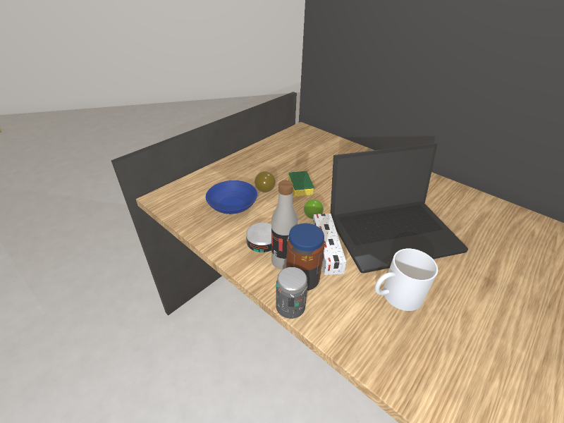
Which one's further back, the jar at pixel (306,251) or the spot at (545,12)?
The spot at (545,12) is further.
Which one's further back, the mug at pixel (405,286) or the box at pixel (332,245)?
The box is further.
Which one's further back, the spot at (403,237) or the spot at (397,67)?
The spot at (397,67) is further.
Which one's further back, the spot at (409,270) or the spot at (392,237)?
The spot at (392,237) is further.
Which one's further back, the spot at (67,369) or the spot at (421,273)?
The spot at (67,369) is further.
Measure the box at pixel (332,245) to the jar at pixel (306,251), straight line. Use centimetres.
I'd say 15.4 centimetres.
